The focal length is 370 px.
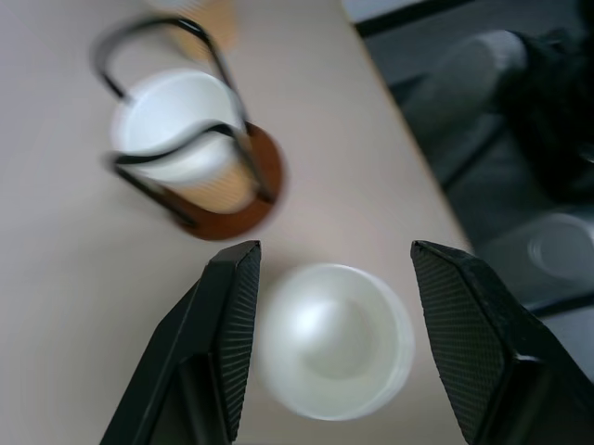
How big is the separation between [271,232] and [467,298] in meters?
0.231

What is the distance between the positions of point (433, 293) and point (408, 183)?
223 millimetres

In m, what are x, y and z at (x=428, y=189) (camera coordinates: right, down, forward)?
(0.106, -0.028, 0.297)

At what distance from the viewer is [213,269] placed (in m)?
0.077

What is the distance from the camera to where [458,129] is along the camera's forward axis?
1.558 feet

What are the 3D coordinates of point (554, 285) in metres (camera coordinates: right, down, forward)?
(0.287, 0.069, 0.406)

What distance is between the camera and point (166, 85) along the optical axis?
231mm

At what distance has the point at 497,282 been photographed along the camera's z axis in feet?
0.237

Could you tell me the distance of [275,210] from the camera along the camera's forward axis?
300mm

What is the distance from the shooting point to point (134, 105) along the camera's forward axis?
227mm

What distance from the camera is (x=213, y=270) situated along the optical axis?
7.6cm

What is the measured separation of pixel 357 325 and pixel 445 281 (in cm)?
19.6

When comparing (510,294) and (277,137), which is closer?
(510,294)

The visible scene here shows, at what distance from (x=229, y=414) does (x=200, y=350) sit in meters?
0.018

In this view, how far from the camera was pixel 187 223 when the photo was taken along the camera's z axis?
297 millimetres

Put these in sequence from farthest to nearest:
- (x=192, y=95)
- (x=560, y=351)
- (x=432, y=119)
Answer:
(x=432, y=119)
(x=192, y=95)
(x=560, y=351)

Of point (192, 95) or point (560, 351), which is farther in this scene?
point (192, 95)

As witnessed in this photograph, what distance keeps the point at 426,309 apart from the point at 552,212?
0.407m

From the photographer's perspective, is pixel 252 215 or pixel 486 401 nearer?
pixel 486 401

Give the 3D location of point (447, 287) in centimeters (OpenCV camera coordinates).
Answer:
(3.3, 1.4, 8.1)

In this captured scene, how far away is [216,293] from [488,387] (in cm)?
5.2

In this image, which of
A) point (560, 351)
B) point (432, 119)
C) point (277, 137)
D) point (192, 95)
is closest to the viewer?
point (560, 351)

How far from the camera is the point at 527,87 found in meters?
0.411
